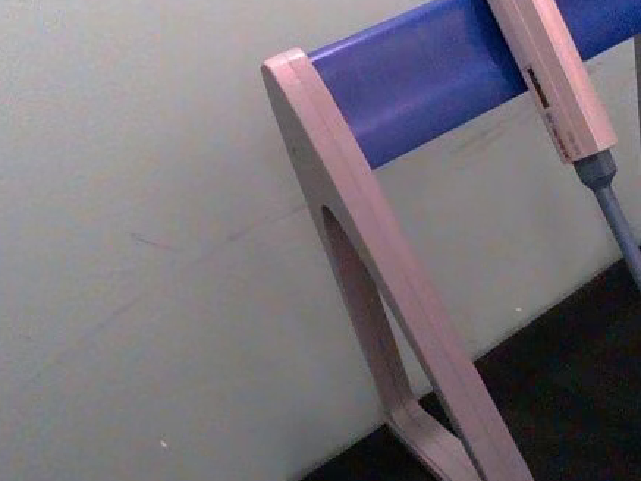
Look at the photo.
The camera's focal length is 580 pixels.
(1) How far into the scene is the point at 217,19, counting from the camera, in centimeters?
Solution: Looks like 34.3 cm.
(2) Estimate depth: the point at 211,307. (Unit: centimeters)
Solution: Close to 39.3 cm.
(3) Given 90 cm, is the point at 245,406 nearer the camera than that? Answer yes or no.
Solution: Yes.
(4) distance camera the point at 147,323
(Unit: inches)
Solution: Approximately 15.1 in.
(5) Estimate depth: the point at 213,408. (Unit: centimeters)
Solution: About 41.3 cm.
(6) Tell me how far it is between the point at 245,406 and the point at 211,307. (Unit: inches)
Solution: Roughly 3.1 in.
